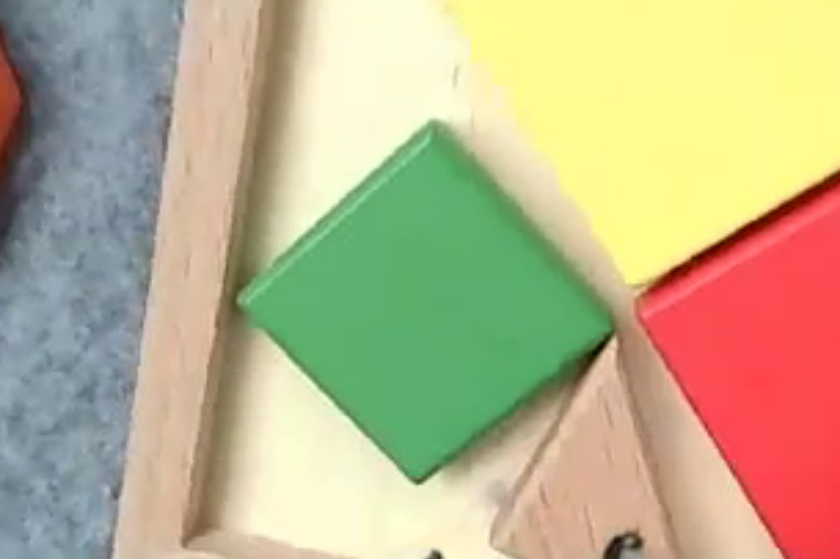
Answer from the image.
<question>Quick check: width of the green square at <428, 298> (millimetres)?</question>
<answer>roughly 35 mm</answer>
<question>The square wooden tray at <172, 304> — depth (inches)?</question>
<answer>6.5 in or so.</answer>
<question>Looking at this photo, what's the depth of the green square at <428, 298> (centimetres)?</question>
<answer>16.0 cm, roughly.</answer>
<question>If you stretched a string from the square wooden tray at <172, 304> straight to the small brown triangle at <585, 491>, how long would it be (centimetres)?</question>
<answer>Approximately 6.0 cm.</answer>
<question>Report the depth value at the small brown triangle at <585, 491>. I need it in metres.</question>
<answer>The camera is 0.160 m from the small brown triangle at <585, 491>.</answer>
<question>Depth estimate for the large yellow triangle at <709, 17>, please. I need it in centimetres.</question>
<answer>Maybe 14.7 cm.</answer>
